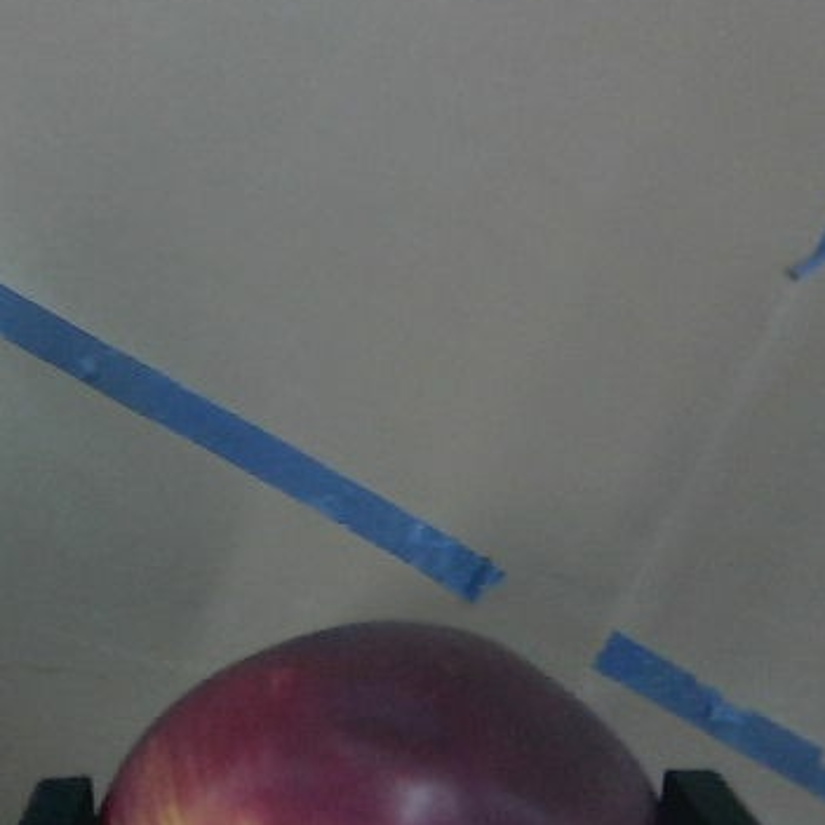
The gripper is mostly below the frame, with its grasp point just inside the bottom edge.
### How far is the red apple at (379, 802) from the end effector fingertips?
0.026 metres

